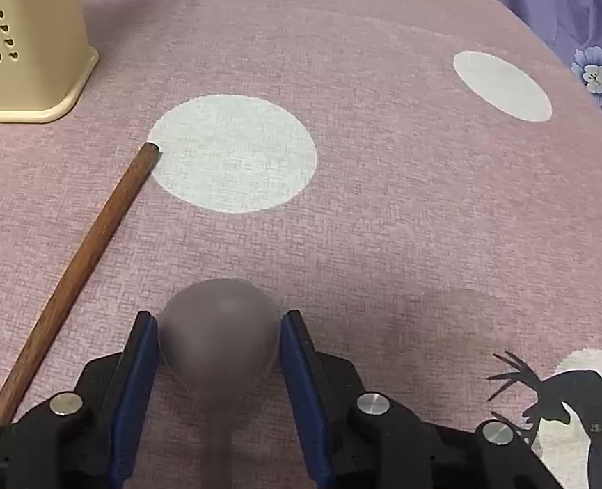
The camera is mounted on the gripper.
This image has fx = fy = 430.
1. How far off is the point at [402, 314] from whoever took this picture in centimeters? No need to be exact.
~14 centimetres
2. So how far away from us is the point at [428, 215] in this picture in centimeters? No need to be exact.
~17 centimetres
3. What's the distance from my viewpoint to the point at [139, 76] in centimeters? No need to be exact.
~19 centimetres
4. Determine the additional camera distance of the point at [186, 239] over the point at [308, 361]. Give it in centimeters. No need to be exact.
~5 centimetres
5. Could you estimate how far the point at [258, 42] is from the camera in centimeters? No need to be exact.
~22 centimetres
